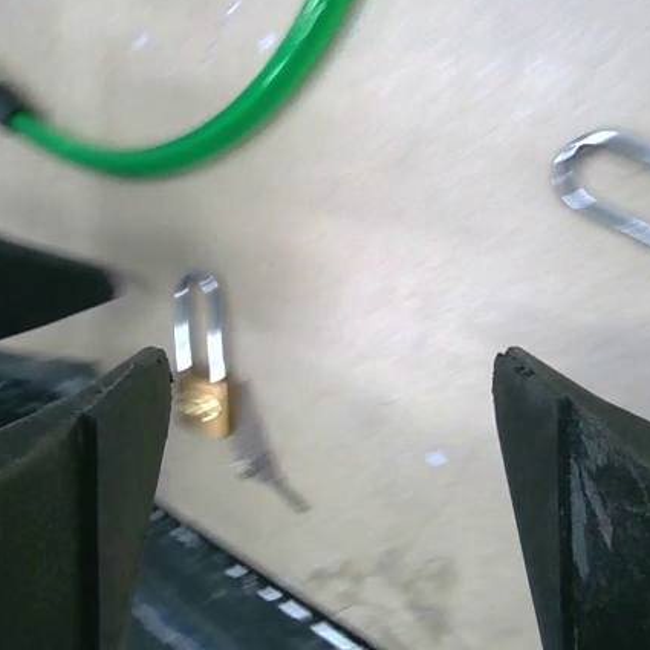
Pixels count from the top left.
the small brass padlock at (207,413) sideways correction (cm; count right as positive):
-5.7
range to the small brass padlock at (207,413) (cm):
29.3
